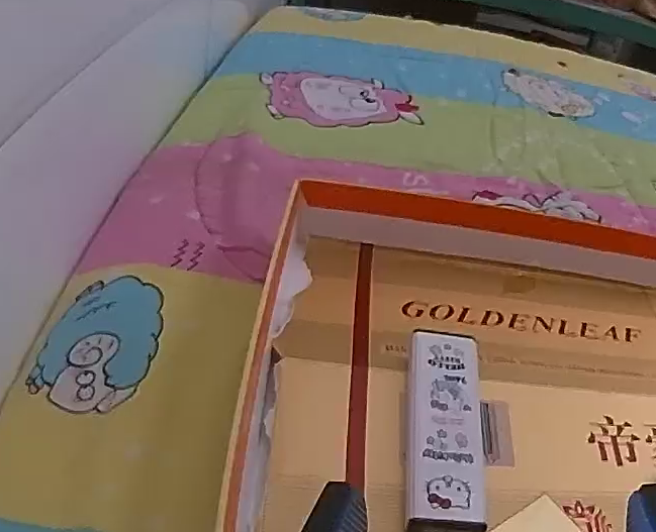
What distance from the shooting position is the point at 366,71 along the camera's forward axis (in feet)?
1.675

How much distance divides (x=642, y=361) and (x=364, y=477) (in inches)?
5.57

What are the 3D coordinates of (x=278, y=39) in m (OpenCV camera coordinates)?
(-0.056, -0.211, 0.564)

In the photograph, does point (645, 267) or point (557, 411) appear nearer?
point (557, 411)

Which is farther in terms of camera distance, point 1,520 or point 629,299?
point 629,299

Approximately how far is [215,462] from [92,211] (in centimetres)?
16.3

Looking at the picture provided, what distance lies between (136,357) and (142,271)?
5.3cm

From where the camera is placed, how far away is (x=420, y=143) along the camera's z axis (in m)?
0.405

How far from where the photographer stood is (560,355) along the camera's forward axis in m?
0.249

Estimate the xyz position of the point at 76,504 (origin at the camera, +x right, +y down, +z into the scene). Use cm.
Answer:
(-8.6, 7.2, 18.1)

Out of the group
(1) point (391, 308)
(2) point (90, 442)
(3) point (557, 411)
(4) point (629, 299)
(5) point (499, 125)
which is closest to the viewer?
(2) point (90, 442)

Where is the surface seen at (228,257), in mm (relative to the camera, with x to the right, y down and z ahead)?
(-46, -4, 287)

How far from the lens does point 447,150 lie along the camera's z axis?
40.2 cm

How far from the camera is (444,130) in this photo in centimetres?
42.9

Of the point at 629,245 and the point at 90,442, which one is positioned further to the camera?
the point at 629,245

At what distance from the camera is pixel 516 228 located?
28.9 centimetres

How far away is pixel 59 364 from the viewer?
22.6 cm

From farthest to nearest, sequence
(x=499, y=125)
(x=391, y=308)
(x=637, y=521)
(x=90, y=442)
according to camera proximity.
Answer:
(x=499, y=125)
(x=391, y=308)
(x=90, y=442)
(x=637, y=521)

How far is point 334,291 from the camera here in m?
0.273

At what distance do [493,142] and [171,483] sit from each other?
323 mm

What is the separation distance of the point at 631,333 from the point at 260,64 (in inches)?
14.66

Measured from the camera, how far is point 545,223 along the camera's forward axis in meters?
0.286

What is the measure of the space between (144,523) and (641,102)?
59.5 cm
